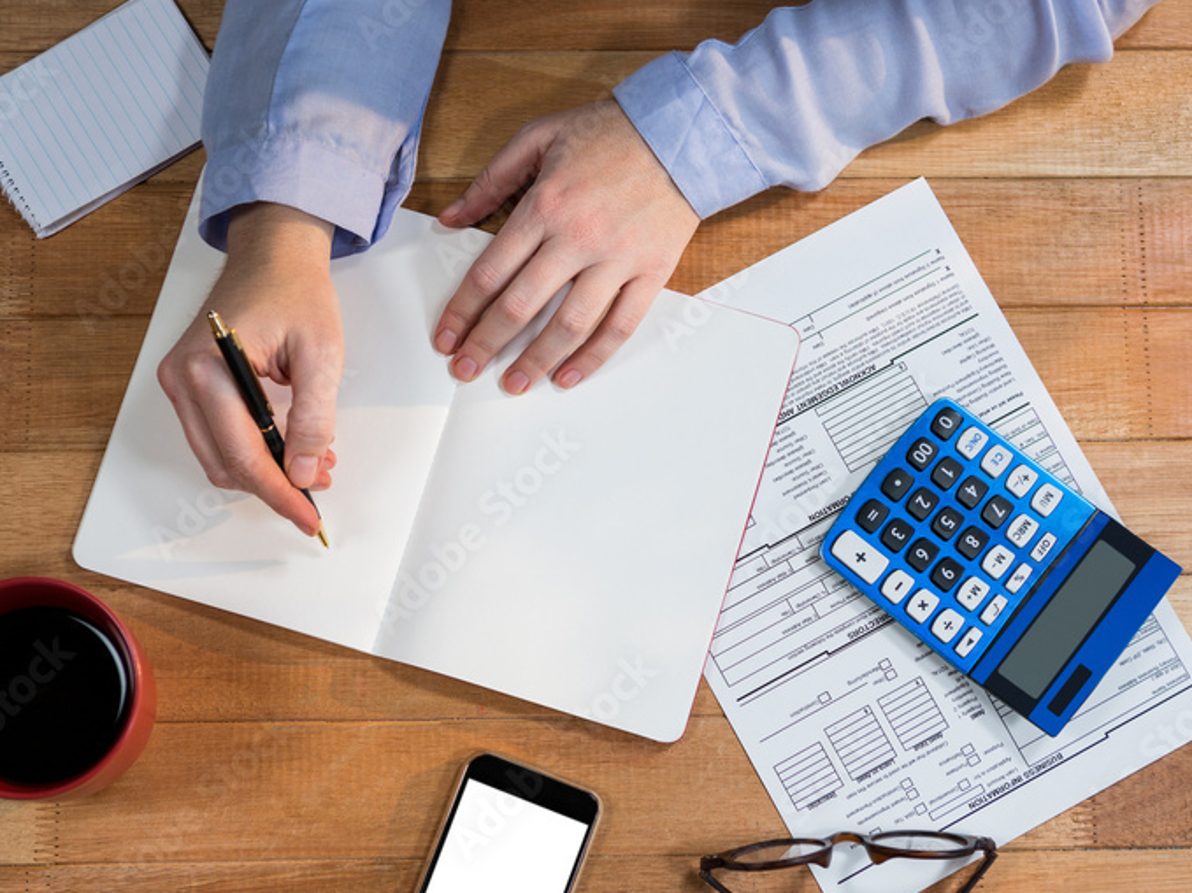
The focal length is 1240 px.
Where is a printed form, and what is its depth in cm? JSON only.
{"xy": [843, 648], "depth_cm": 58.4}
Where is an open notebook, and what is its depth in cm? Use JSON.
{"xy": [473, 493], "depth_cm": 57.9}
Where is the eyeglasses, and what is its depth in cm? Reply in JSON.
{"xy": [876, 853], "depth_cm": 55.9}
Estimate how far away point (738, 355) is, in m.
0.594
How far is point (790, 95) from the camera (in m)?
0.578
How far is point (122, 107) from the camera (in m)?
0.598
